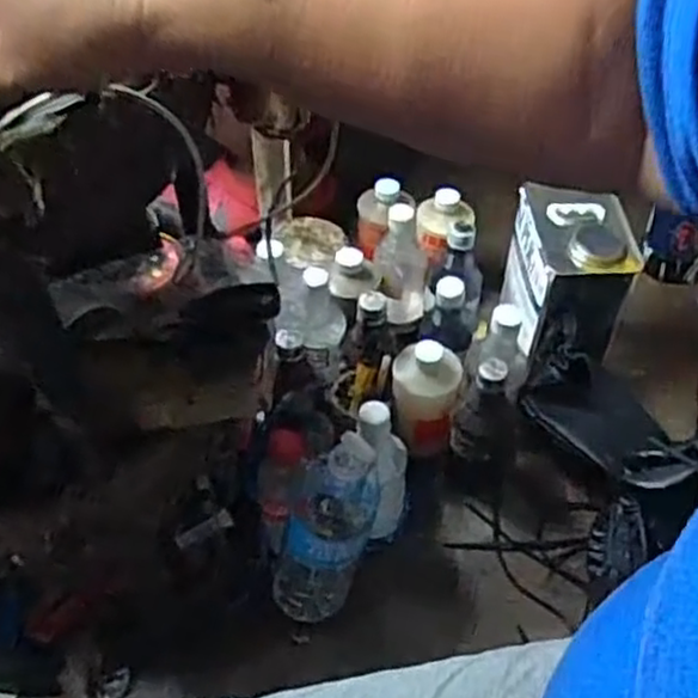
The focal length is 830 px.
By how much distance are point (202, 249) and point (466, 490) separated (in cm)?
40.7

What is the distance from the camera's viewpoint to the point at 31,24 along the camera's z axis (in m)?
0.335

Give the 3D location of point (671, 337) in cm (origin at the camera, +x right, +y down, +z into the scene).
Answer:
(43.6, -1.4, 108.9)

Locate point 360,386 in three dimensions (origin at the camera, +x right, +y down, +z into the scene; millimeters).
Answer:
(14, 41, 879)

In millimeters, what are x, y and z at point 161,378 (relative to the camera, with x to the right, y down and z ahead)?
(-133, 23, 615)

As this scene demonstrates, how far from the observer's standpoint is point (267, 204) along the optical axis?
1.175m

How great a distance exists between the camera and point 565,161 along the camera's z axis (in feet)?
1.105

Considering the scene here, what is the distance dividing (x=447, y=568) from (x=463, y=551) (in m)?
0.026

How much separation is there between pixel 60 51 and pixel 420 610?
660mm

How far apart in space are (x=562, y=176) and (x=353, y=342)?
558mm

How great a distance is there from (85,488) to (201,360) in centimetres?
12.3

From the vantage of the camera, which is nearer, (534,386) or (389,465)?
(389,465)

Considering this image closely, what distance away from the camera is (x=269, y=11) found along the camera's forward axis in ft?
1.040

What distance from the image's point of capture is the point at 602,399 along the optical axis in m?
0.897

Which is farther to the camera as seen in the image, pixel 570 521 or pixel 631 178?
pixel 570 521

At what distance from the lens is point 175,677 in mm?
802

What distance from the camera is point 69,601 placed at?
783mm

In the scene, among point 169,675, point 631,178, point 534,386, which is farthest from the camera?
point 534,386

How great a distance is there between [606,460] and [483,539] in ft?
0.526

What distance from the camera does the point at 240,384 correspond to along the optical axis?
2.045ft

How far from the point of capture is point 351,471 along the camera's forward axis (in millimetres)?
688

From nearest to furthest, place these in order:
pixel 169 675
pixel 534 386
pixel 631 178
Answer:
pixel 631 178 → pixel 169 675 → pixel 534 386
